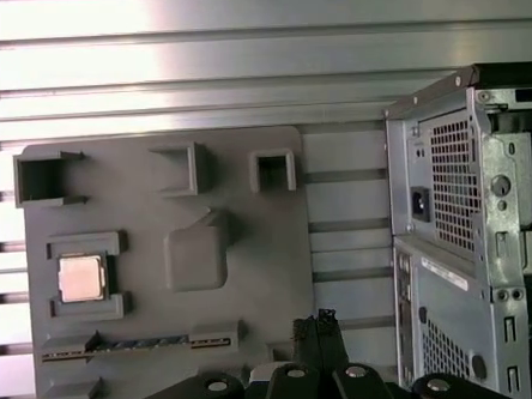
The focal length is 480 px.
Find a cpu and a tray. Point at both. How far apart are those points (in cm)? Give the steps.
Cpu: pixel (80, 278), depth ≈ 35.1 cm
Tray: pixel (266, 255), depth ≈ 37.3 cm
Gap across the image ≈ 13.8 cm
Depth gap = 37.3 - 35.1 = 2.2 cm
Straight-line distance = √(gap across the image² + depth gap²) = √(13.8² + 2.2²) = 14.0 cm
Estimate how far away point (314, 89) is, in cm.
38.6
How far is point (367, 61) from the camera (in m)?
0.389
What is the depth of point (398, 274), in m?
0.367
